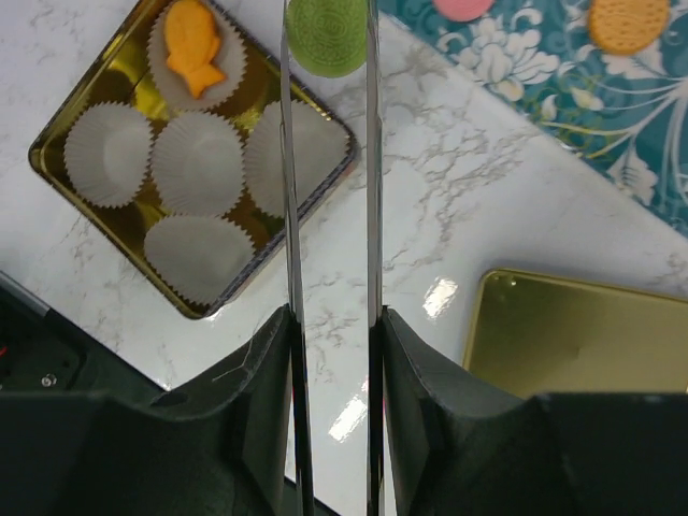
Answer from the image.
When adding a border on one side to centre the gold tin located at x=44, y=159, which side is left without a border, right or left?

right

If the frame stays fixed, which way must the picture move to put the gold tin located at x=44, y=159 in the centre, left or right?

right

